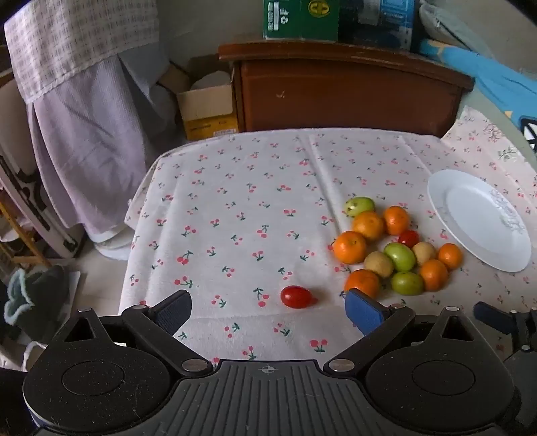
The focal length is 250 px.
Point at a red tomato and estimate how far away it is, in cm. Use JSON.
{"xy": [295, 297], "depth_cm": 20.2}
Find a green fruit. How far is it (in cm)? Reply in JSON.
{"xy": [403, 258], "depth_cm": 21.4}
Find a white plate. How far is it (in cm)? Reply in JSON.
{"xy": [478, 215], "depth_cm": 27.4}
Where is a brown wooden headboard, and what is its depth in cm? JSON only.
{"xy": [288, 84], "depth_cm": 35.9}
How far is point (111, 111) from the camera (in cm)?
38.7
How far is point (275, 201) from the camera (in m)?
0.303
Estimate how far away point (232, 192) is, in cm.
31.6
